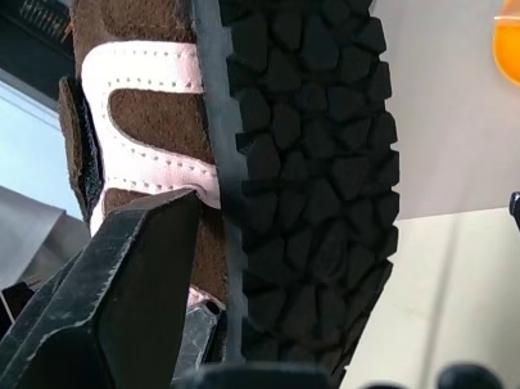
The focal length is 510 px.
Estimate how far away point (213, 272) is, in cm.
11.7
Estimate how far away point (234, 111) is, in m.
0.103
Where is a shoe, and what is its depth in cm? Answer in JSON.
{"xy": [231, 80], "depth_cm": 10.3}
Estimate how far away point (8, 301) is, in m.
0.190
